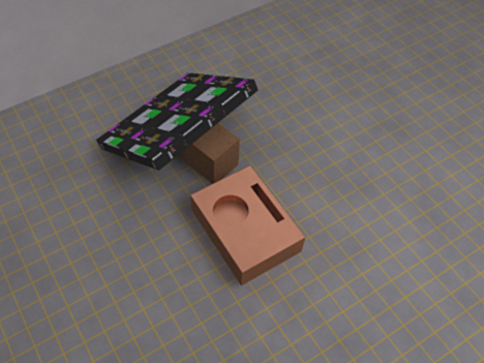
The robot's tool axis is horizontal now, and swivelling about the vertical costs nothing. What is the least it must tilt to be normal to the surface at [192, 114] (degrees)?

59

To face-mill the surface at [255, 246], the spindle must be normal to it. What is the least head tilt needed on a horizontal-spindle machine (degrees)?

90

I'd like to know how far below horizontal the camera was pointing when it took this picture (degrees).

56

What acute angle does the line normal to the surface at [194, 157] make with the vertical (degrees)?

90

